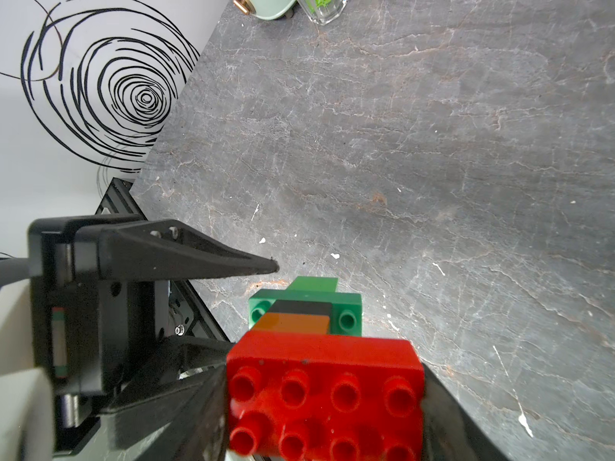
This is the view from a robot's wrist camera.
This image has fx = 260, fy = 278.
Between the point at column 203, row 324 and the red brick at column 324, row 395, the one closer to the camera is the red brick at column 324, row 395.
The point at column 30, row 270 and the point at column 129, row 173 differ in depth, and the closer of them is the point at column 30, row 270.
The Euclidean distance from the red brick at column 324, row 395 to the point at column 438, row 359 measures 0.228 m.
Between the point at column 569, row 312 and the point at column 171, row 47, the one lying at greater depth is the point at column 171, row 47.
